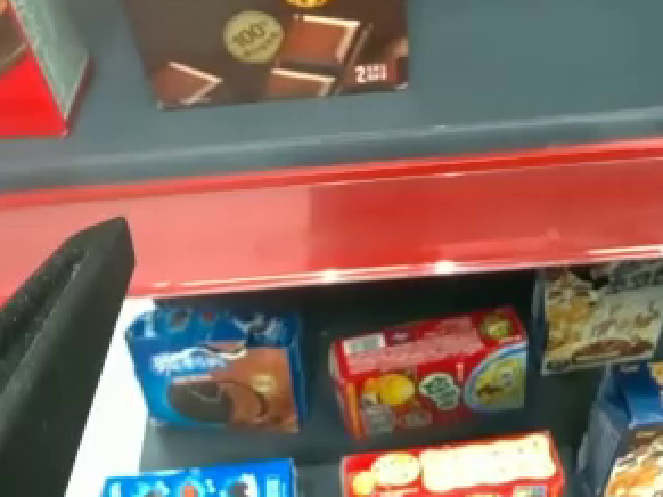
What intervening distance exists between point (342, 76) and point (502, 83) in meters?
0.053

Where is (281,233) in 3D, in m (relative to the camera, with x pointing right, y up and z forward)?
(-0.015, 0.005, 0.236)

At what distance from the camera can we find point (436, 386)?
0.535 meters

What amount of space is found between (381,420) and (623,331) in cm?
19.7

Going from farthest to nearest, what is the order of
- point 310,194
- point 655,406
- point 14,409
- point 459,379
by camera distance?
point 459,379
point 655,406
point 310,194
point 14,409

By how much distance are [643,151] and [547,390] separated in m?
0.381

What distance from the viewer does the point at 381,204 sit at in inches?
9.16

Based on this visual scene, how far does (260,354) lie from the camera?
0.529 m

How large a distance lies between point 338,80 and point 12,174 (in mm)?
107

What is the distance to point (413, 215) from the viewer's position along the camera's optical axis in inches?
9.21

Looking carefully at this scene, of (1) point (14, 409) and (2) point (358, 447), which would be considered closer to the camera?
(1) point (14, 409)

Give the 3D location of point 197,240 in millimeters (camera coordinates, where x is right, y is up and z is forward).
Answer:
(-42, 2, 238)

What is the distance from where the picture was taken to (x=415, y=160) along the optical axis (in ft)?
0.753

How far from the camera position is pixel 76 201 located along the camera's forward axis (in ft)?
0.761

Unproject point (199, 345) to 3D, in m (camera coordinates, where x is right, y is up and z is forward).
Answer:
(-0.092, -0.069, 0.529)

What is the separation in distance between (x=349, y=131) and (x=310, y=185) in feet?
0.075

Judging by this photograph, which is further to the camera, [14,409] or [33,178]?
[33,178]

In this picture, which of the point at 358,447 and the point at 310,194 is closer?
the point at 310,194

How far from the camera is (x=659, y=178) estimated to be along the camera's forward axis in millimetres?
230

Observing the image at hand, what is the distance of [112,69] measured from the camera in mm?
268

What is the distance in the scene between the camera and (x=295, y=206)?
0.765 ft

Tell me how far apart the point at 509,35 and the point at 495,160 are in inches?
2.55

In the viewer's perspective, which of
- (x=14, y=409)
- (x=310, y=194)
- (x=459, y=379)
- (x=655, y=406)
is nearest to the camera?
(x=14, y=409)
